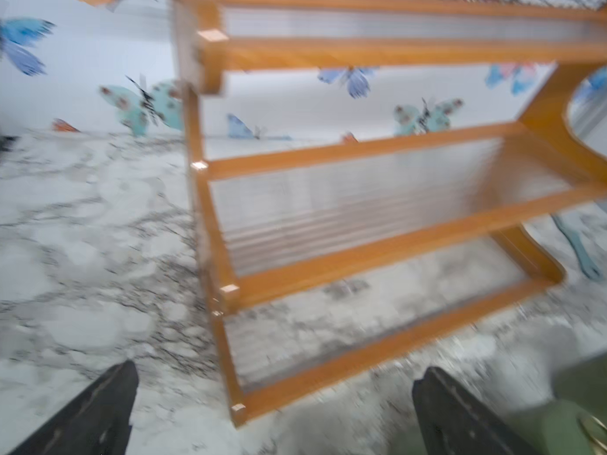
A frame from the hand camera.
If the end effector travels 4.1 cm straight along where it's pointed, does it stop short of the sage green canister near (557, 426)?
Yep.

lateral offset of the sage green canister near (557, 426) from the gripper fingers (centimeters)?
23.7 cm right.

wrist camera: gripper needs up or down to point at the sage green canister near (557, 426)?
Down.

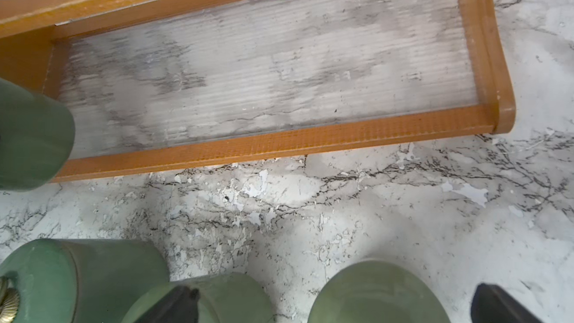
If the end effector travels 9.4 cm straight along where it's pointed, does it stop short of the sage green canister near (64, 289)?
Nope.

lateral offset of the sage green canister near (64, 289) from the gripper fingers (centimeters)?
15.8 cm left.

